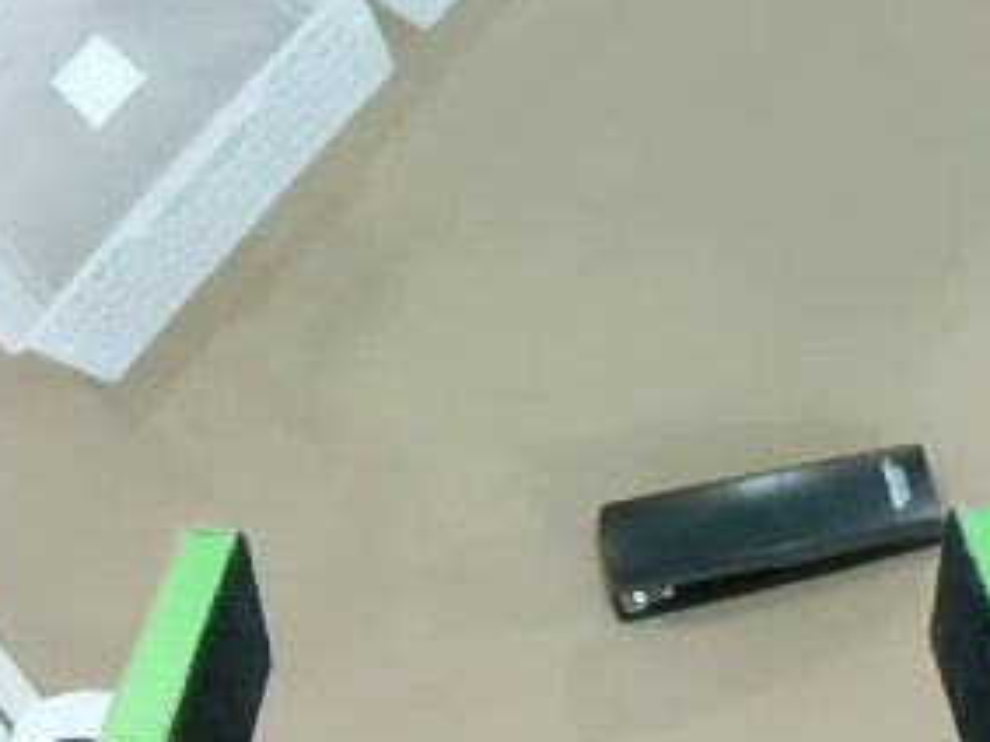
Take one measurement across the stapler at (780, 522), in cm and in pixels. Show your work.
Physical span ≈ 11.4 cm
Endpoints: (604, 567), (936, 484)
Span in the image = sqrt((936 - 604)^2 + (567 - 484)^2) = 342 px
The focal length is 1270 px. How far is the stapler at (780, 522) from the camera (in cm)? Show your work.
Depth = focal length * physical span / span in the image = 1270 * 11.4 / 342 = 42.3 cm
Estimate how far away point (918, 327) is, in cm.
46.2
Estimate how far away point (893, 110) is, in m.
0.505
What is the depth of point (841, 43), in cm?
52.5
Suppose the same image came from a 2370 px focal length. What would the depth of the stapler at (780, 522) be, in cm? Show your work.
Depth = focal length * physical span / span in the image = 2370 * 11.4 / 342 = 79.0 cm
